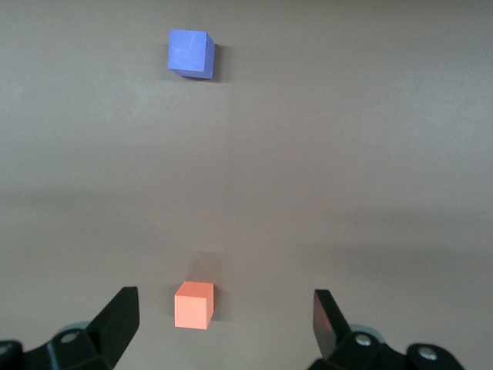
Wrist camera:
### Moving forward 0.2 m along where it's aimed, does the hand stay short of the blue block at (190,54)?
yes

### alignment move for the blue block at (190,54)?
About 0.077 m left and 0.230 m up.

